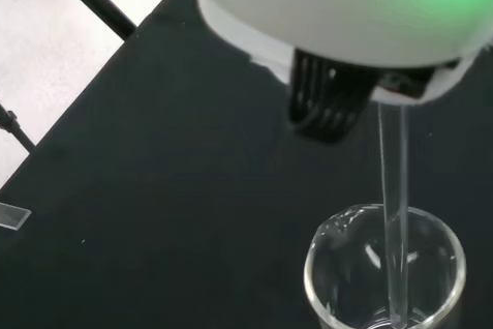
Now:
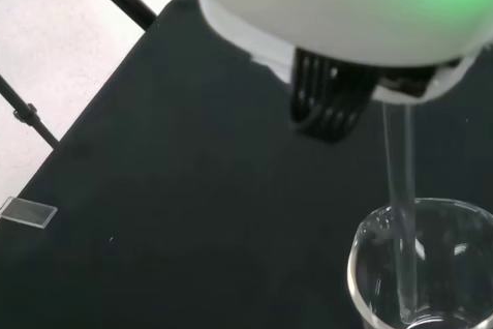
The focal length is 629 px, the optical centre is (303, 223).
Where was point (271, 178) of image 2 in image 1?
[242, 186]
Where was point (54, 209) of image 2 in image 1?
[28, 212]
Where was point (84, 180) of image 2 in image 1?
[59, 184]
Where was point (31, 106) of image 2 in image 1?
[11, 113]
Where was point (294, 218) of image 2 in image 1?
[262, 225]
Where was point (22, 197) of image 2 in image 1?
out of view
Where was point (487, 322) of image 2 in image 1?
[432, 318]
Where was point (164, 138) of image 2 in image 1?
[140, 145]
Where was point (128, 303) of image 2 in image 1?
[98, 304]
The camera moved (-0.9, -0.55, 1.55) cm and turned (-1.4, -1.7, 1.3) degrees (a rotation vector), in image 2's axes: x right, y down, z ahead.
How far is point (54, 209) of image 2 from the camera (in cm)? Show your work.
In image 1: (28, 212)
Lens distortion: small
Corrected for the turn = (28, 212) rotated by (1.4, 1.7, -1.3) degrees = (49, 203)
Parallax in y = 203 − 209 = -6 px, too small to triangulate
Estimated depth ≈ 46.3 cm
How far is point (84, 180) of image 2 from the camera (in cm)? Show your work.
In image 1: (59, 184)
Lens distortion: small
Corrected for the turn = (59, 184) rotated by (1.4, 1.7, -1.3) degrees = (79, 174)
Parallax in y = 174 − 180 = -6 px, too small to triangulate
Estimated depth ≈ 47.5 cm
